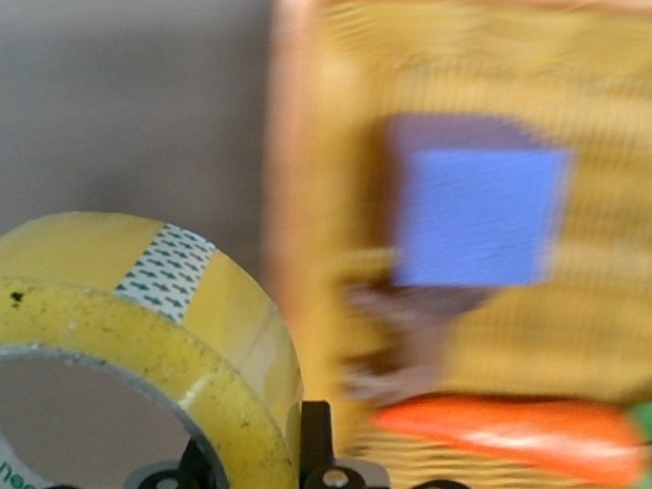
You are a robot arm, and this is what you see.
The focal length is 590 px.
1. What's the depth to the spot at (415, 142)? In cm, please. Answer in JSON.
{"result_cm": 24.2}
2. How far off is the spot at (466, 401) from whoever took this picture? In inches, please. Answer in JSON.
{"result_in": 13.3}
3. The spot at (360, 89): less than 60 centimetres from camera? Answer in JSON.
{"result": true}
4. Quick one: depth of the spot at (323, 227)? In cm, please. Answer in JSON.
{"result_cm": 28.1}
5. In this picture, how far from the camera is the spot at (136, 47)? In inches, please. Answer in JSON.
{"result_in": 11.2}
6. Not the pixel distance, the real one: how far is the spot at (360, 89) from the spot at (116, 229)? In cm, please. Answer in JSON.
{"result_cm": 17.7}
